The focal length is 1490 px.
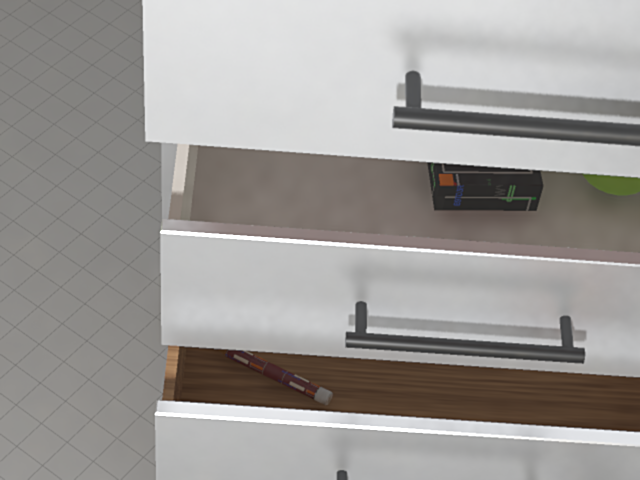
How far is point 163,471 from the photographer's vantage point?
109.1cm

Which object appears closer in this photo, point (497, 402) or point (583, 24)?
point (583, 24)

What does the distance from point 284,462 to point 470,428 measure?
0.451 feet

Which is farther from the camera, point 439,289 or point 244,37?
point 439,289

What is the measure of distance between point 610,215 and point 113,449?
0.429 meters

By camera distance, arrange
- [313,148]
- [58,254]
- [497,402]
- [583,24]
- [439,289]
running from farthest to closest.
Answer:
[58,254] → [497,402] → [439,289] → [313,148] → [583,24]

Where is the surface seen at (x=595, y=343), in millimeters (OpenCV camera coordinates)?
(191, 72, 1035)

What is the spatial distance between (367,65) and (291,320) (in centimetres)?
31.6

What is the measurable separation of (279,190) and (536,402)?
10.80 inches

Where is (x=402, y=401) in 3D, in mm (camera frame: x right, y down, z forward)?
(66, 130, 1202)

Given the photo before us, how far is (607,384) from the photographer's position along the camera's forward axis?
122.8 cm

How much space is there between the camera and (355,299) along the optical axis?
1005 mm

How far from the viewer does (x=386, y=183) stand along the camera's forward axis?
1.165 metres

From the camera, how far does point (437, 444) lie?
1.053 meters

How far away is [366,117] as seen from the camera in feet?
2.539

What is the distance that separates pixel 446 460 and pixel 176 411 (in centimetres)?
19.7

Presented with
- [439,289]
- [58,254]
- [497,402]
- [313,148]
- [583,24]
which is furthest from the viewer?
[58,254]

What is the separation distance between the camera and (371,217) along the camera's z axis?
1.141 m

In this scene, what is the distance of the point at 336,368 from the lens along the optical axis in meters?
1.218

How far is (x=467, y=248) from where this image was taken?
0.968 meters

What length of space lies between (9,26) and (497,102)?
828mm

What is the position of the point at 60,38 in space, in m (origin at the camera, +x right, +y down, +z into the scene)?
(-0.255, -0.198, 1.470)

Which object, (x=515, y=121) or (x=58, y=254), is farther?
(x=58, y=254)
